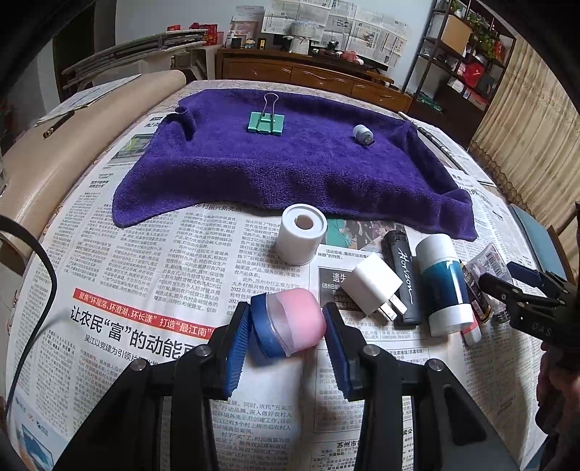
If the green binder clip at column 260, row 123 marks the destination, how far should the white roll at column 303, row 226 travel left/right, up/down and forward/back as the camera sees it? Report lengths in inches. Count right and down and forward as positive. (-1.6, -5.4, 3.6)
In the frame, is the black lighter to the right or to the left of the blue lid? right
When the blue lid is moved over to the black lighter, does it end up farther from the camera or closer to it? farther
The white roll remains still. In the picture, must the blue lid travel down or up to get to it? up
